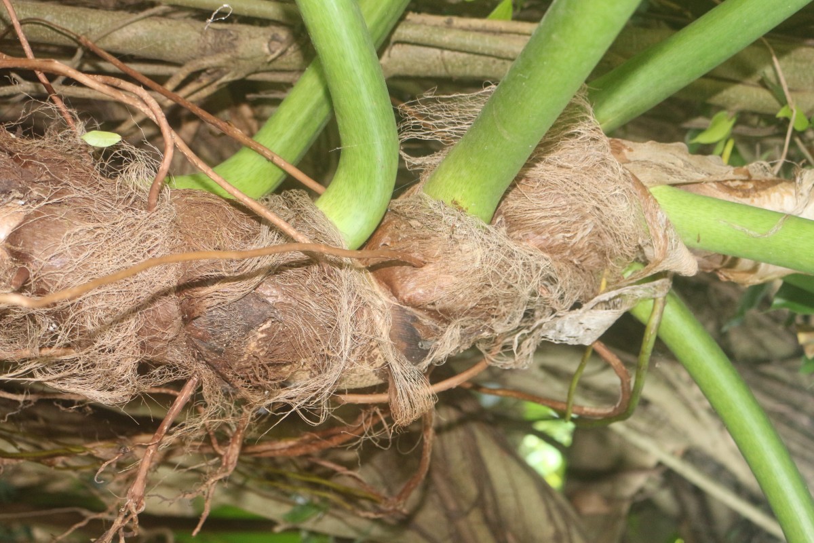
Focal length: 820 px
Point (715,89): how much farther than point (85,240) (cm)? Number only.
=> 17.1
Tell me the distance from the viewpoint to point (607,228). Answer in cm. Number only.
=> 44.6
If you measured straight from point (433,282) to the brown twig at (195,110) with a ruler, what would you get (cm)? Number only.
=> 14.8
